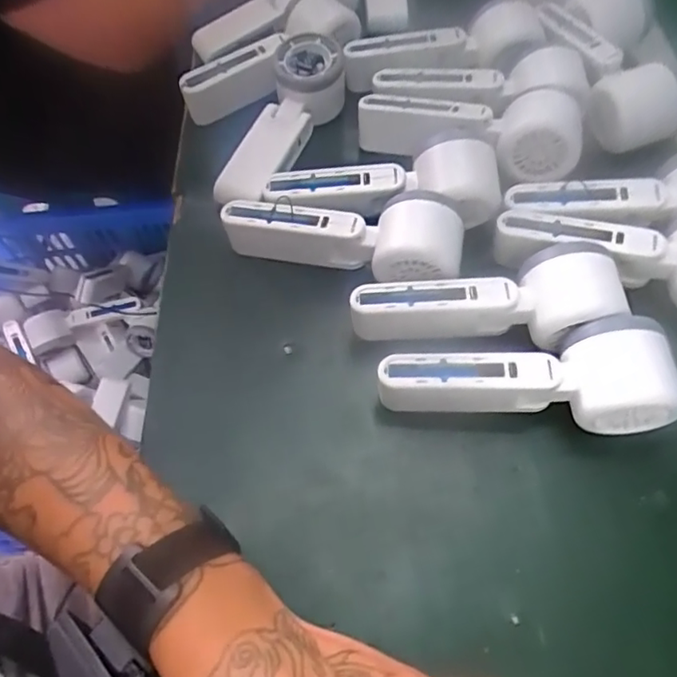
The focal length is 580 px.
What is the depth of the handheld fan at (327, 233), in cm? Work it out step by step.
Edge pixels: (230, 246), (463, 233)
Physical size ≈ 16.2 cm
Size in pixels = sqrt((463 - 230)^2 + (246 - 233)^2) = 233 px
Depth = focal length * physical size / size in pixels = 580 * 16.2 / 233 = 40.3 cm
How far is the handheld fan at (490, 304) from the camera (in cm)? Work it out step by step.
Edge pixels: (360, 338), (623, 285)
Physical size ≈ 16.8 cm
Size in pixels = sqrt((623 - 360)^2 + (338 - 285)^2) = 268 px
Depth = focal length * physical size / size in pixels = 580 * 16.8 / 268 = 36.4 cm
